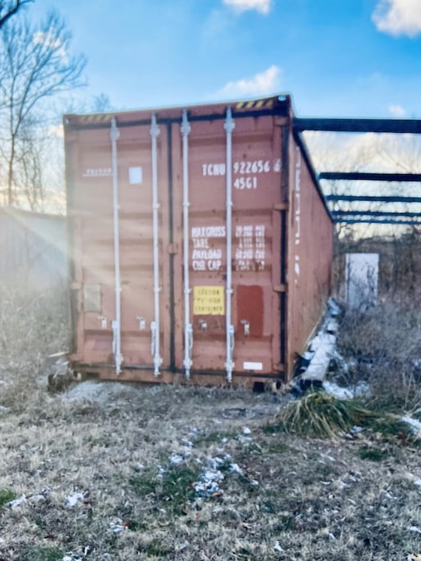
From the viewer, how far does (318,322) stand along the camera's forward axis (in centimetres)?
1066

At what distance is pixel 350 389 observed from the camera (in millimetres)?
6050

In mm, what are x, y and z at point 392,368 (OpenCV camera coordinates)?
(2223, 1082, 6075)

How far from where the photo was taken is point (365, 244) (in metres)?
24.4

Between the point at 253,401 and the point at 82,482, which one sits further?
the point at 253,401

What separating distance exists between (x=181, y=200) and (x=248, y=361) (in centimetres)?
208

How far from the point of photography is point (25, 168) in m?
21.8

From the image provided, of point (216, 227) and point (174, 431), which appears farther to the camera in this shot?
point (216, 227)

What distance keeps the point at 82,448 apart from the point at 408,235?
18256mm

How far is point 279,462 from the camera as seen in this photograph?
403cm

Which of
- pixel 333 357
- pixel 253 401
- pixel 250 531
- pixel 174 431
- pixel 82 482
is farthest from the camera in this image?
pixel 333 357

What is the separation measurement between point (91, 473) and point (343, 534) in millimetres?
1921

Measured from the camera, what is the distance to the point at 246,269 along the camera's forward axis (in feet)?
19.2

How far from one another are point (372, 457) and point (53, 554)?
8.90 feet

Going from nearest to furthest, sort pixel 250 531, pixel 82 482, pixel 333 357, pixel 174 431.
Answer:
pixel 250 531 → pixel 82 482 → pixel 174 431 → pixel 333 357

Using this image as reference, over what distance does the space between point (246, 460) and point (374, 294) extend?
34.7 ft

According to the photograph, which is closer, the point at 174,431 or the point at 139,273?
the point at 174,431

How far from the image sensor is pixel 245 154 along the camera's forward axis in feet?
19.0

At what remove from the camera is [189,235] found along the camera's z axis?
596 centimetres

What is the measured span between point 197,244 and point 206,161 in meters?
0.98

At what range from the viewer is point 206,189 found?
19.4ft

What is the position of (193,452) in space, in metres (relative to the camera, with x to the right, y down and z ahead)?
(-0.14, 1.47, 4.18)

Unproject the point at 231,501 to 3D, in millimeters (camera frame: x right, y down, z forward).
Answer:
(151, 1550, 3413)
